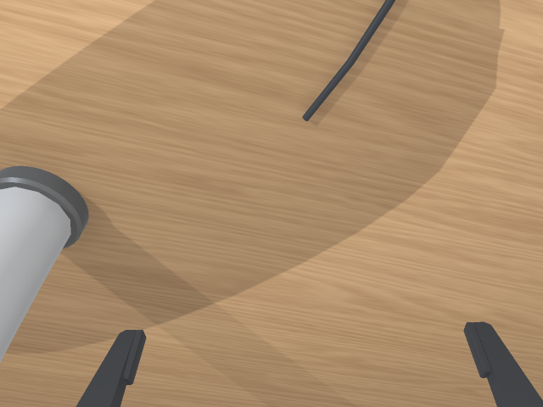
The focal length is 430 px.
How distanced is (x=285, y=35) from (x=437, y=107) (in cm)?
13.0

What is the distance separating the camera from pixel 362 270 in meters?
0.456

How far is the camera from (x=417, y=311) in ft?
1.632

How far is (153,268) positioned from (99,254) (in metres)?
0.056

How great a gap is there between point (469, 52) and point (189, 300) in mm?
381

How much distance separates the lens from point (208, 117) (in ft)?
1.148

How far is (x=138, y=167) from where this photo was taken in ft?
1.267

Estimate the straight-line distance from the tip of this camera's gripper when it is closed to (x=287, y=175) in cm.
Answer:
26.3

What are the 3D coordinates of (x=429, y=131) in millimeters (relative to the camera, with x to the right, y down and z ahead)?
(128, -58, 346)

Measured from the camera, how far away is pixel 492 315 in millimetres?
494

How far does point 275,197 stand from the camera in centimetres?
39.9

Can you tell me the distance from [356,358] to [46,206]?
0.412m

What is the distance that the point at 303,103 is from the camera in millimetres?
337

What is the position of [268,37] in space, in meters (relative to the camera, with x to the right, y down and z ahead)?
(-0.002, -0.117, 0.306)

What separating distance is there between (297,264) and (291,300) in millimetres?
61

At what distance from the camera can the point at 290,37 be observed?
1.000ft

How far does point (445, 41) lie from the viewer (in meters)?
0.299

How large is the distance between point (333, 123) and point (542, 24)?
0.519 ft

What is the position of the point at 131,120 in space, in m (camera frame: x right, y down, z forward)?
(-0.113, -0.067, 0.356)
